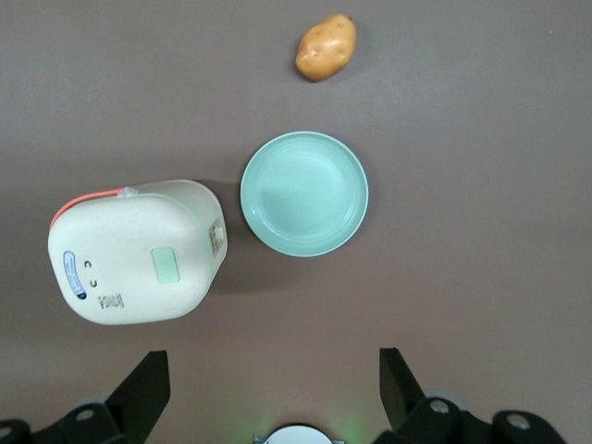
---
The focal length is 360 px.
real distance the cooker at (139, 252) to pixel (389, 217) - 38 cm
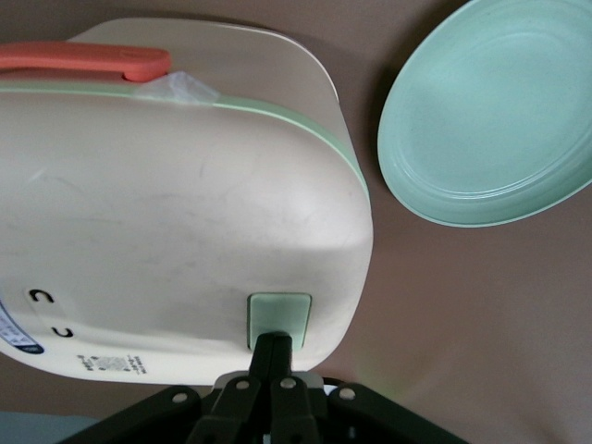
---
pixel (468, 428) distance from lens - 72 cm
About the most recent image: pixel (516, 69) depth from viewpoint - 26 cm
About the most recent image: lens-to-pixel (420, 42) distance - 25 cm
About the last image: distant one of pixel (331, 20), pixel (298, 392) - pixel (331, 20)
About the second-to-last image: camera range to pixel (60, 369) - 69 cm
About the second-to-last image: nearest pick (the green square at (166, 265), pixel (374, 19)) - the green square at (166, 265)
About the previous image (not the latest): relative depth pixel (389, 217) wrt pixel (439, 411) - 50 cm
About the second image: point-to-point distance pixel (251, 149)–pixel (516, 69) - 24 cm
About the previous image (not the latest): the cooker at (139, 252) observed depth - 42 cm
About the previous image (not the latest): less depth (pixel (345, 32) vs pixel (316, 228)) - pixel (345, 32)
